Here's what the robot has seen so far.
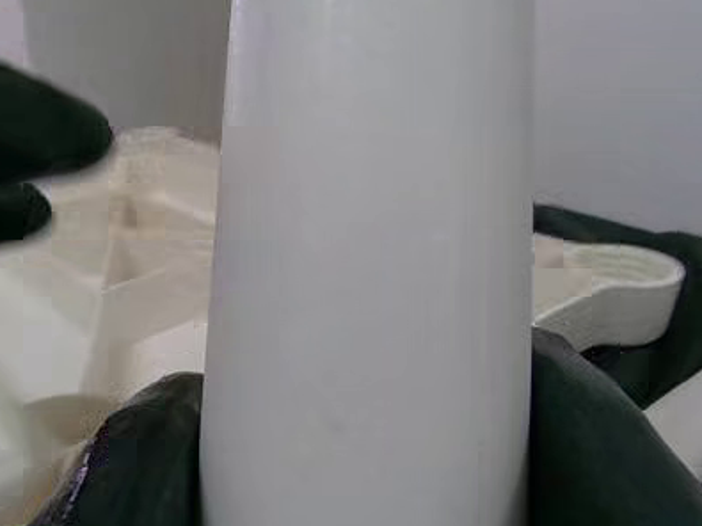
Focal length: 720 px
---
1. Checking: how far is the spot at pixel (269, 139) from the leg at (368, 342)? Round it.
They're about 2 cm apart.
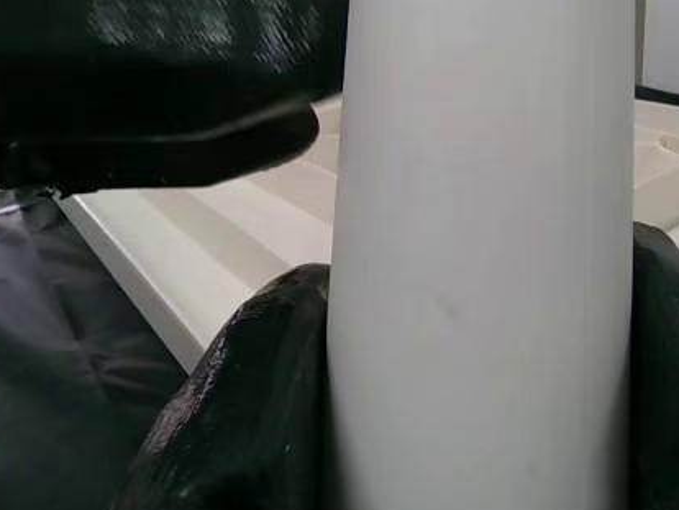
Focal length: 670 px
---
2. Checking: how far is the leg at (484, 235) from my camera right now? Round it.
The depth is 7 cm.
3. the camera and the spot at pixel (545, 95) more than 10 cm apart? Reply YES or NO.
NO
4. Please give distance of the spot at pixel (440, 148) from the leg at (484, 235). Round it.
Approximately 1 cm.
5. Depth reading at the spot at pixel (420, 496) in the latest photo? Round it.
Depth: 7 cm.
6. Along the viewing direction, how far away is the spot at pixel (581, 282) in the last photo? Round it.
Around 7 cm.
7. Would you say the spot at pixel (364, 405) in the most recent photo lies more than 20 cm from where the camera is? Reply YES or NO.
NO
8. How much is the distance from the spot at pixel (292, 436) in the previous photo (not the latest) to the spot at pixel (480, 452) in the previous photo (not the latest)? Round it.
They're about 2 cm apart.
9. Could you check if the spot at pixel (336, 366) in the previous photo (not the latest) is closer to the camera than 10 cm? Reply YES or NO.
YES
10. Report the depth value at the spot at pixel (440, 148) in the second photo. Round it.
I'd say 7 cm.
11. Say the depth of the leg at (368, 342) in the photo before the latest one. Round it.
The depth is 7 cm.
